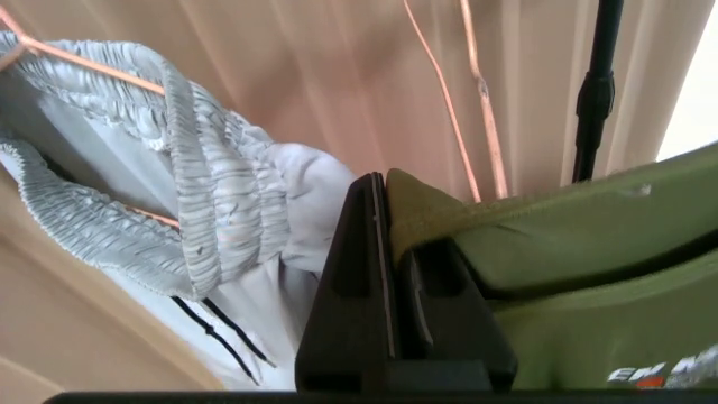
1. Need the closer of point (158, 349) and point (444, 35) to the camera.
point (444, 35)
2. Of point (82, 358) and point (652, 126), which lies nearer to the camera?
point (82, 358)
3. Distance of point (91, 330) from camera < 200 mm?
no
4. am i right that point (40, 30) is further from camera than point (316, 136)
no
